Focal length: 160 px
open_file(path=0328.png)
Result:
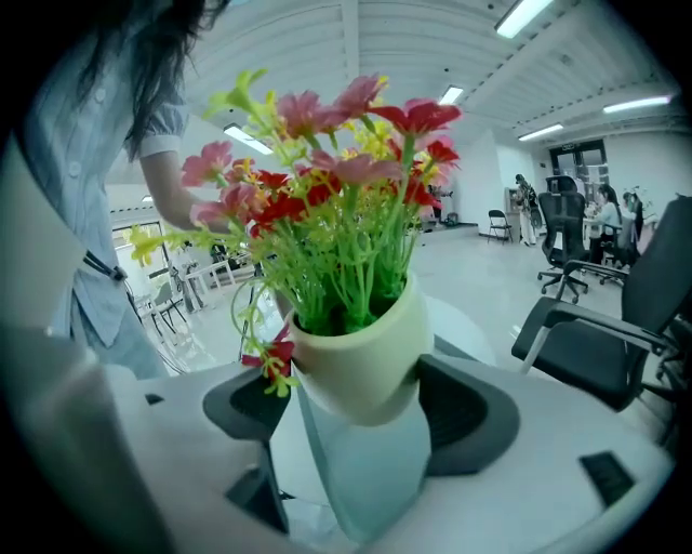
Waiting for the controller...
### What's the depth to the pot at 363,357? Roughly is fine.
67 mm

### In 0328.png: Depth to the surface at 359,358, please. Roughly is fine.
67 mm

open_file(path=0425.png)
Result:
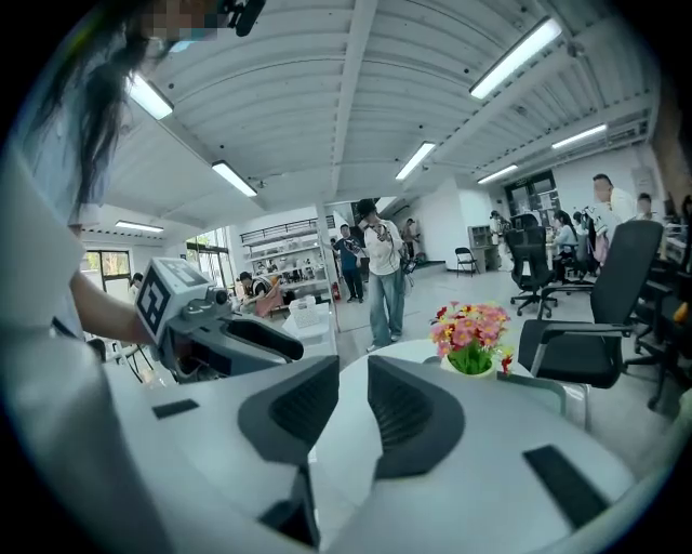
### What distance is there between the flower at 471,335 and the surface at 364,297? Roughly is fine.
3667 mm

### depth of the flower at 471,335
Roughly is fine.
217 mm

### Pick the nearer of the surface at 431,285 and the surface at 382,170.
the surface at 382,170

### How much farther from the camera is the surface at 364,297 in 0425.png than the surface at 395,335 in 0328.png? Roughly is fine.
3785 mm

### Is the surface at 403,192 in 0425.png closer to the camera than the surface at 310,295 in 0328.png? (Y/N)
N

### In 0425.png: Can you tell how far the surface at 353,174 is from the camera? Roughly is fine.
3235 mm

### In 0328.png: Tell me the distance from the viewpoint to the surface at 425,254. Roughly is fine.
3178 mm

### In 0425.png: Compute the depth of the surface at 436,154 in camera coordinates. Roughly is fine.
2670 mm

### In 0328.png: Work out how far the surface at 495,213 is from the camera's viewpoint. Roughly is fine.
2849 mm

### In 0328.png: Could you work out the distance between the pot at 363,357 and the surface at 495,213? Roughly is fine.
4498 mm

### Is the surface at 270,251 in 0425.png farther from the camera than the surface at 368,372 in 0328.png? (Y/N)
Y

